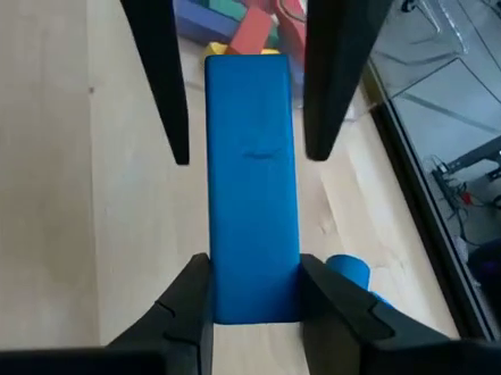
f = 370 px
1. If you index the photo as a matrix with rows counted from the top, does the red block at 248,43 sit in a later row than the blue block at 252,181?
No
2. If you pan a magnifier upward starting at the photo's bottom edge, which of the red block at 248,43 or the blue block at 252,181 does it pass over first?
The blue block
